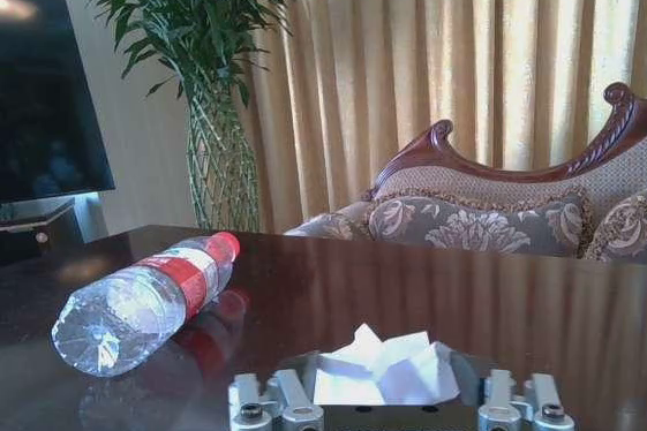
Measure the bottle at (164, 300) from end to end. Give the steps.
Physical span ≈ 15.0 cm
Edges: (58, 352), (231, 268)
Apparent span = √((231 − 58)² + (352 − 268)²) = 192 px
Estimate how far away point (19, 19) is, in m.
1.870
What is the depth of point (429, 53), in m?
2.117
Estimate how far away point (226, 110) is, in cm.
198.0
